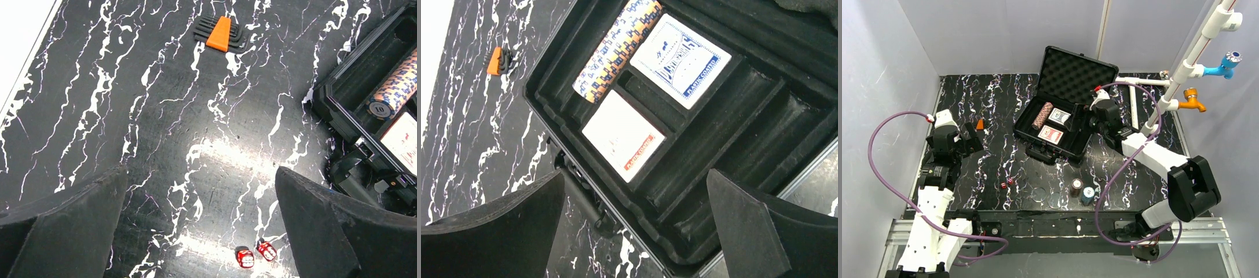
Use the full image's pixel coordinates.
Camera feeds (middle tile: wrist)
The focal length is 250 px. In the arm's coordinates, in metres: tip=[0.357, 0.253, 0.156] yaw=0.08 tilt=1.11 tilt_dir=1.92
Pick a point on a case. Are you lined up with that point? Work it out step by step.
Case: at (741, 116)
Spot straight below the gripper: (692, 177)
Gap right in the picture ≈ 0.051 m
Gap up in the picture ≈ 0.057 m
Picture right, in the arm's axes = (cos(yaw), sin(yaw)) = (cos(0.08), sin(0.08)) = (0.997, 0.080)
Picture up, in the arm's axes = (-sin(yaw), cos(yaw)) = (-0.080, 0.997)
Move = gap right × picture right + gap up × picture up = 0.051 × (0.997, 0.080) + 0.057 × (-0.080, 0.997) = (0.046, 0.061) m
Goal = tip + move = (0.357, 0.253) + (0.046, 0.061) = (0.403, 0.314) m
Distance to move = √(0.046² + 0.061²) = 0.076 m
Lined up (within 0.02 m)? 0.076 ≥ 0.02, so no
